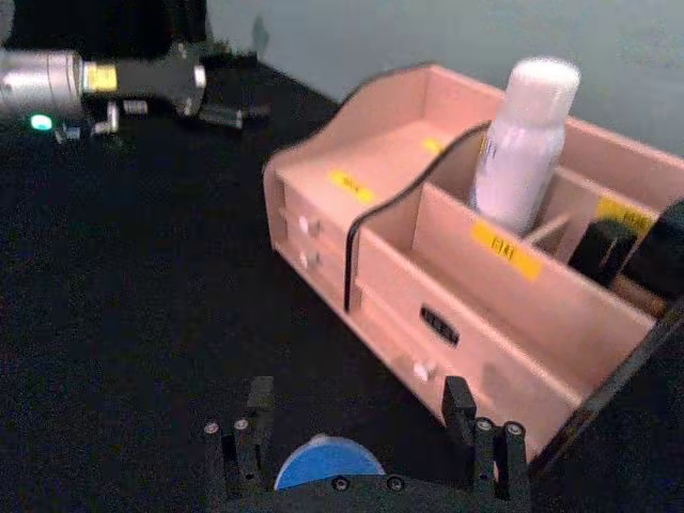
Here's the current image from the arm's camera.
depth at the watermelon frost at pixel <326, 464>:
203 mm.
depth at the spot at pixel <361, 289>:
307 mm.
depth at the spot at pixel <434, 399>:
280 mm.
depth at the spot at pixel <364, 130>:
387 mm.
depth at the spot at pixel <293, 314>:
342 mm.
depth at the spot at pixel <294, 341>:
322 mm.
